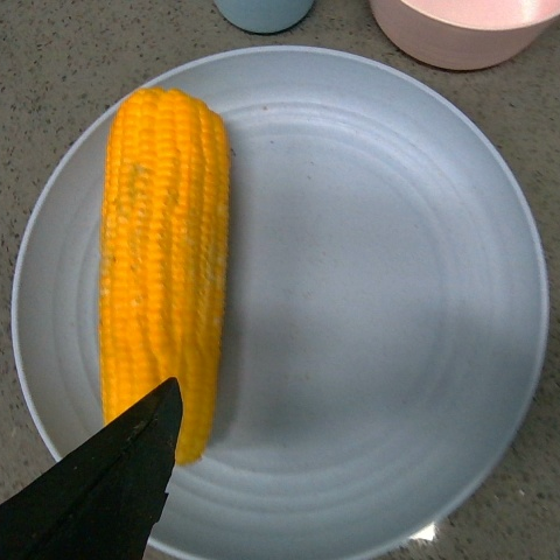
Is the corn at (166, 198) located at the right of the gripper, in this picture? Format: JSON
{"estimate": false}
how much further forward from fingertips to the corn at (166, 198)
[meters] No need to be exact. Format: JSON
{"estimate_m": 0.09}
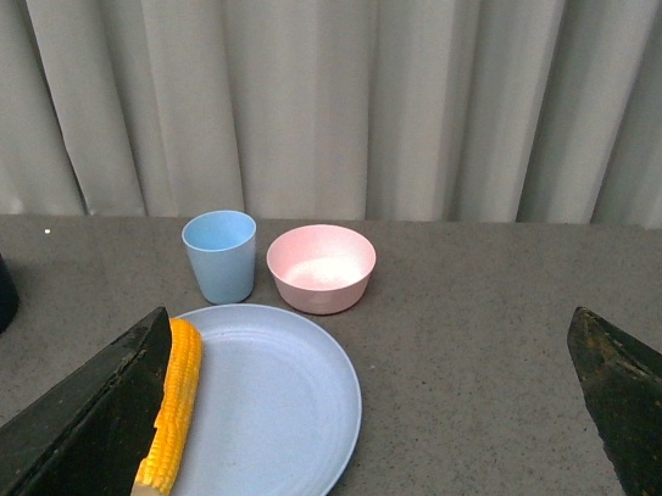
Is the corn at (157, 469) located at the right of the gripper, in this picture? Format: JSON
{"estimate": false}
how much further forward from fingertips to the corn at (157, 469)
[meters] No need to be exact. Format: JSON
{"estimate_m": 0.12}
